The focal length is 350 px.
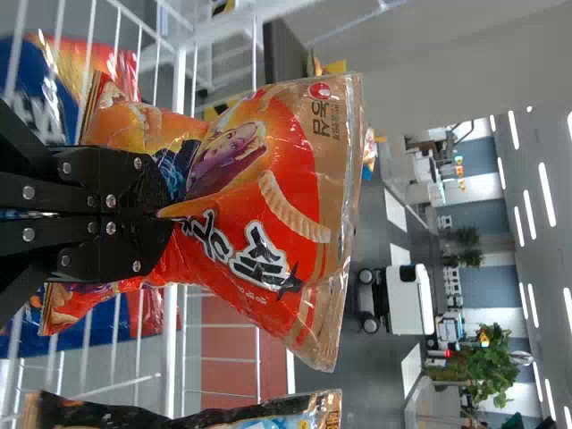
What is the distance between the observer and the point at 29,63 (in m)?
0.287

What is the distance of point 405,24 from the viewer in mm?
1374

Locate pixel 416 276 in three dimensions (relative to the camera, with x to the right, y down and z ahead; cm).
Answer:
(124.2, 63.1, 344.2)

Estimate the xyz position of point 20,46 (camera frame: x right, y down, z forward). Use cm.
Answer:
(-21.9, -13.5, 28.3)

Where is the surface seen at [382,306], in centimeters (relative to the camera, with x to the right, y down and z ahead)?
(97.0, 98.1, 367.3)

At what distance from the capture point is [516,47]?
53.66 inches

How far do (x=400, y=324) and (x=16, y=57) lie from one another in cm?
372.7

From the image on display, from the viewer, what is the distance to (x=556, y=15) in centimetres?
124.0

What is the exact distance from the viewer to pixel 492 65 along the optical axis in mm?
1448

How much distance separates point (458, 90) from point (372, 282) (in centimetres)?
251.5

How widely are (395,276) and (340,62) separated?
8.473ft

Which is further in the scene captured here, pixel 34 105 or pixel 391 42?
pixel 391 42

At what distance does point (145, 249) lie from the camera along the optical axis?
14.7 cm

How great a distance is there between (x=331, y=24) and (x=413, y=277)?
8.738ft

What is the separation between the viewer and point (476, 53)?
4.629 ft

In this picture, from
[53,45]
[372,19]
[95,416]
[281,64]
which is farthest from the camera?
[372,19]

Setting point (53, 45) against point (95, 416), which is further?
point (53, 45)

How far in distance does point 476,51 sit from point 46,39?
1.547m

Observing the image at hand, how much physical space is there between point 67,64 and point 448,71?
61.81 inches

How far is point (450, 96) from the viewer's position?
1635 millimetres

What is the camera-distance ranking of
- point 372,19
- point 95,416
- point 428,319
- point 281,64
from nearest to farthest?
1. point 95,416
2. point 281,64
3. point 372,19
4. point 428,319

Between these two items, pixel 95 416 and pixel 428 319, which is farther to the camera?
pixel 428 319

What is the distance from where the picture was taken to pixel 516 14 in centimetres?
126.2
